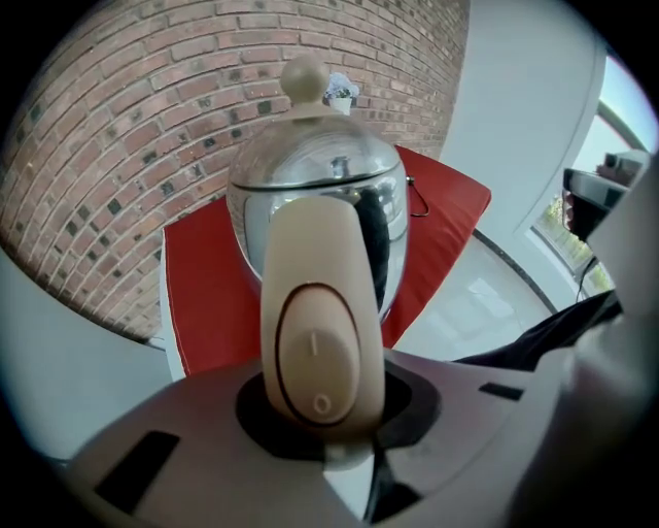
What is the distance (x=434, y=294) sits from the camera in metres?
0.23

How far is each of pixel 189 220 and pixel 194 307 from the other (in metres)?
0.33

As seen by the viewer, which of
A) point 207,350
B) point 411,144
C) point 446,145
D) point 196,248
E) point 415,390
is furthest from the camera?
point 446,145

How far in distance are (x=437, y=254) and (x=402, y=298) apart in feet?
0.45

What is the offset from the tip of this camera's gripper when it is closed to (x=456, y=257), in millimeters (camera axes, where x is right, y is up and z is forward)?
(254, 68, 164)

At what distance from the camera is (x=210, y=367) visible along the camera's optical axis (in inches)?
6.62

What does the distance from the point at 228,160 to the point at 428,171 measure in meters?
0.75

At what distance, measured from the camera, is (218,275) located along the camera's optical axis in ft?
0.85

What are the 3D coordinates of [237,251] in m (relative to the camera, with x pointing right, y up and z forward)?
(-0.195, 0.028, 0.294)

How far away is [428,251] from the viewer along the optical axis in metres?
0.28

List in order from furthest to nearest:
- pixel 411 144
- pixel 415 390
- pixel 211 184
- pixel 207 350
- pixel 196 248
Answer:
pixel 411 144
pixel 211 184
pixel 196 248
pixel 207 350
pixel 415 390

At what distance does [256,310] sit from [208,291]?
0.373ft

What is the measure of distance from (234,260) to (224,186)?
0.33 m

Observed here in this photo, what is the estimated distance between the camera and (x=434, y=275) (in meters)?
0.25

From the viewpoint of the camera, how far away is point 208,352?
0.18 meters

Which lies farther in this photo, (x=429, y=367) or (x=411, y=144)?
(x=411, y=144)

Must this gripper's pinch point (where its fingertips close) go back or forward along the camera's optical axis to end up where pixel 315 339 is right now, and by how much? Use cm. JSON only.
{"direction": "back", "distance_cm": 5.1}

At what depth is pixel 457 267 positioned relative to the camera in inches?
43.60

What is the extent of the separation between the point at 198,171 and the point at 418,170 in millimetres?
787

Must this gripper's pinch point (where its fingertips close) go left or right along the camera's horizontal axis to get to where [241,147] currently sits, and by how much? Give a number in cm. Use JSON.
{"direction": "left", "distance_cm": 29.0}

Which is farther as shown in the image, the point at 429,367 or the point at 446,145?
the point at 446,145

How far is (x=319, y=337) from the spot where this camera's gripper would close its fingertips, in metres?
0.06

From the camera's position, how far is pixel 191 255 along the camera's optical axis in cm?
29.1

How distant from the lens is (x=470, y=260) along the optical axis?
45.18 inches

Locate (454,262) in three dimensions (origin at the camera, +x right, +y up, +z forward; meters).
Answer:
(0.250, 0.004, 0.267)

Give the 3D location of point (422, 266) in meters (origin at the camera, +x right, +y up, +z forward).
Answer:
(0.169, -0.004, 0.265)

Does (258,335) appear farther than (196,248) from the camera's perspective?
No
